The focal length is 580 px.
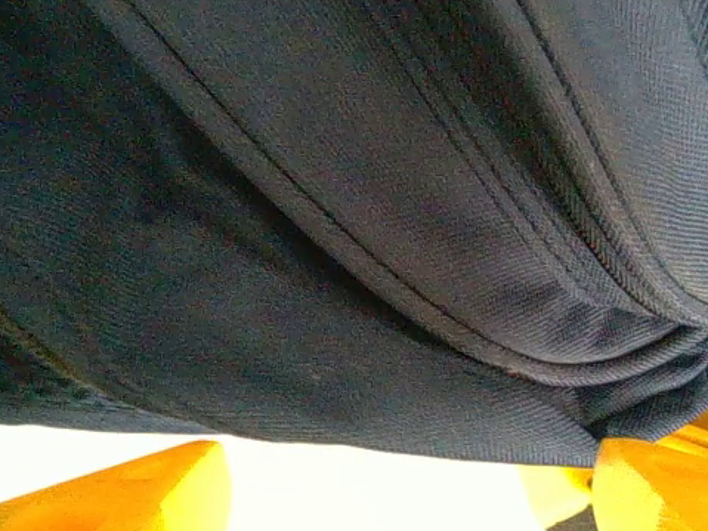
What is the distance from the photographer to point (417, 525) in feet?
0.780

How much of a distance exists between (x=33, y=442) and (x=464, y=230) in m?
0.141

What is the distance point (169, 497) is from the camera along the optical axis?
7.6 cm

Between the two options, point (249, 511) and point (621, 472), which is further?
point (249, 511)

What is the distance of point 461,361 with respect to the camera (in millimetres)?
105

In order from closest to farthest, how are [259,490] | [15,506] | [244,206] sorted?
[15,506] → [244,206] → [259,490]

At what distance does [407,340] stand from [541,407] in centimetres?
2.9

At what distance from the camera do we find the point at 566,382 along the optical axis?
0.107 m

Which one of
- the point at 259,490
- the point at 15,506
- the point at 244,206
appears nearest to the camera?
the point at 15,506

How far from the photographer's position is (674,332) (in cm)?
11.4

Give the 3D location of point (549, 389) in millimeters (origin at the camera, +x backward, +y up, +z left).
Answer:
(-109, -24, -37)

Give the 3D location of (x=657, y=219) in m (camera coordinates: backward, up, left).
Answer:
(-0.091, 0.007, -0.050)

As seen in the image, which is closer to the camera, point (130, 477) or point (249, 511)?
point (130, 477)

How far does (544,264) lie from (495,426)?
3.2cm

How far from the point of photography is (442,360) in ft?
0.346

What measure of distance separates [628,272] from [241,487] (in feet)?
0.506

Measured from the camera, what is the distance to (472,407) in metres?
0.106

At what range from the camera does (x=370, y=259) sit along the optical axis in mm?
96

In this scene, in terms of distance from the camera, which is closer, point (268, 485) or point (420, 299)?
point (420, 299)

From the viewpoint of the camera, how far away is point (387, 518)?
0.755 feet

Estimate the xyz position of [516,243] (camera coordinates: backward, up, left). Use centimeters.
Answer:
(-9.3, 0.4, -2.7)
